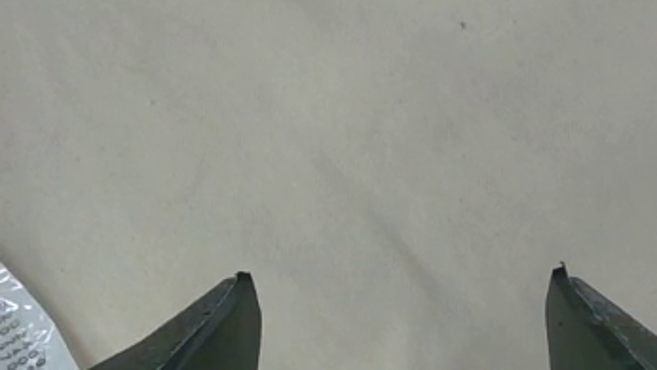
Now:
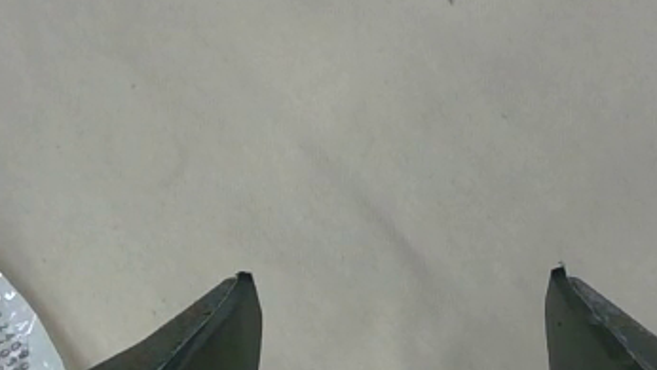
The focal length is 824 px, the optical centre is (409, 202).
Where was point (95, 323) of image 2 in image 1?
[112, 332]
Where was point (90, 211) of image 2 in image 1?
[108, 223]
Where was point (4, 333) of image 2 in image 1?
[22, 341]
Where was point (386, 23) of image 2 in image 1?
[399, 45]
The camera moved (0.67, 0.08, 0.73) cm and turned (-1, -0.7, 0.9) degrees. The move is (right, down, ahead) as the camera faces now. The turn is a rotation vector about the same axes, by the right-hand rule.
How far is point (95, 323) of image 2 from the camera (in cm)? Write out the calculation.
Match in image 1: (112, 332)
Lens distortion: small
With the camera's turn undone = (112, 332) rotated by (1, 0.7, -0.9) degrees = (126, 321)
Parallax in x = 126 - 95 = 31 px
Pixels from centre = 126 - 409 = -283 px
Depth = (focal length · move right - pixels from centre · move ahead) / parallax = (824 · 0.67 - (-283) · 0.73) / 31 = (552.08 - (-206.59)) / 31 = 758.67 / 31 = 24.5 cm
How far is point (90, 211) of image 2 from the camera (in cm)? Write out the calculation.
Match in image 1: (108, 223)
Lens distortion: small
With the camera's turn undone = (108, 223) rotated by (1, 0.7, -0.9) degrees = (120, 213)
Parallax in x = 120 - 90 = 30 px
Pixels from centre = 120 - 409 = -289 px
Depth = (focal length · move right - pixels from centre · move ahead) / parallax = (824 · 0.67 - (-289) · 0.73) / 30 = (552.08 - (-210.97)) / 30 = 763.05 / 30 = 25.4 cm
